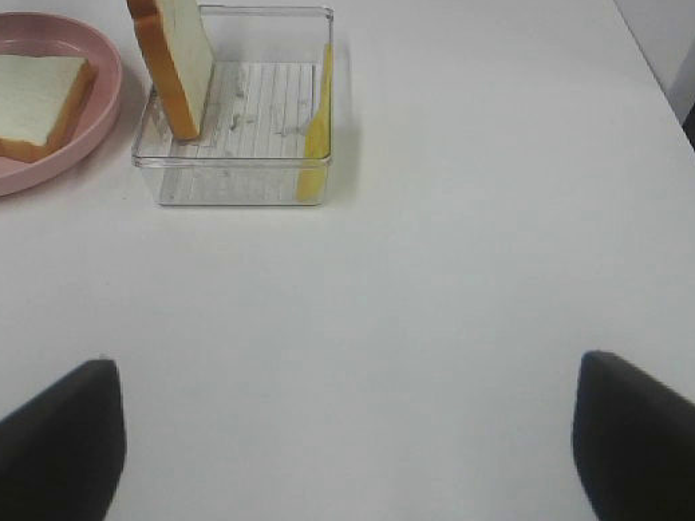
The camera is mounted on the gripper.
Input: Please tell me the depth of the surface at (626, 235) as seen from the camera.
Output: 0.456 m
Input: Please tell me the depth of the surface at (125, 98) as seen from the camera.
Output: 0.538 m
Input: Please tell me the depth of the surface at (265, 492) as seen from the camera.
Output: 0.343 m
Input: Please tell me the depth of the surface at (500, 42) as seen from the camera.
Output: 0.596 m
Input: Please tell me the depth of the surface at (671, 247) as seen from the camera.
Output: 0.450 m
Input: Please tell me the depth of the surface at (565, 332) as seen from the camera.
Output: 0.406 m
